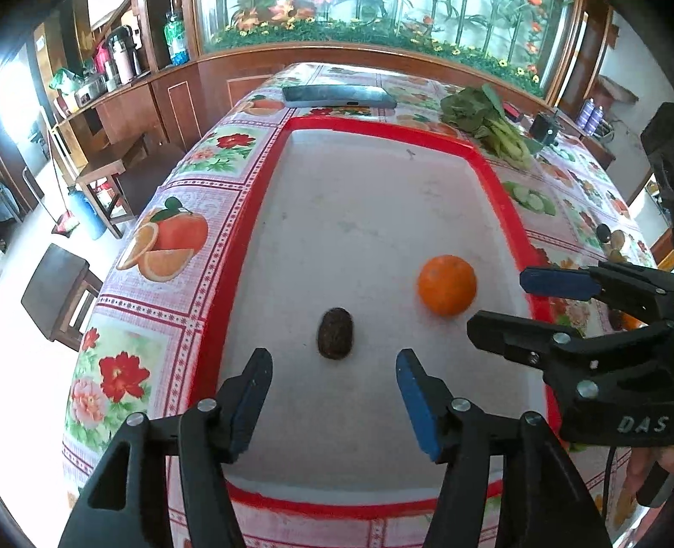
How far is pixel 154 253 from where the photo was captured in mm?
160

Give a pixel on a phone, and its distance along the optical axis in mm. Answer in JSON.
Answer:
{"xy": [339, 96], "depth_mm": 317}

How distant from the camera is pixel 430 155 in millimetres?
249

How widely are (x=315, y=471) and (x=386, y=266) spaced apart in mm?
131

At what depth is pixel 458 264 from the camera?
0.141m

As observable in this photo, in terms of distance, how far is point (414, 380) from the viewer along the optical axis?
87 mm

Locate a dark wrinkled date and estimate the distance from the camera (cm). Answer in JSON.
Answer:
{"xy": [334, 333], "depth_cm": 13.0}

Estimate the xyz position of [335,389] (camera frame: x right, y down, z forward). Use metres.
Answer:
(-0.001, 0.060, 0.128)

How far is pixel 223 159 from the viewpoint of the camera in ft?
0.732

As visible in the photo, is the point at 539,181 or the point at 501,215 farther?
the point at 539,181

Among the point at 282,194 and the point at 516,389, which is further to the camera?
the point at 282,194

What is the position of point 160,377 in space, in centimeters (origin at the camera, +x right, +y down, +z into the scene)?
(-10.3, 6.0, 12.0)

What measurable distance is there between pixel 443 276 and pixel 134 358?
192 millimetres

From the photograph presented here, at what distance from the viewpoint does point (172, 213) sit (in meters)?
0.181

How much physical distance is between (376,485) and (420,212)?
7.64 inches

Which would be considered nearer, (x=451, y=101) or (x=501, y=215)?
(x=501, y=215)

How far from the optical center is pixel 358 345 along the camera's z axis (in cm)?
14.2

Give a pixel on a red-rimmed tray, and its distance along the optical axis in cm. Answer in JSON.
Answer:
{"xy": [261, 184], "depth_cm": 17.9}

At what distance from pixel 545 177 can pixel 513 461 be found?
1.321ft

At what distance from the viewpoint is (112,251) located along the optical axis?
1047 millimetres
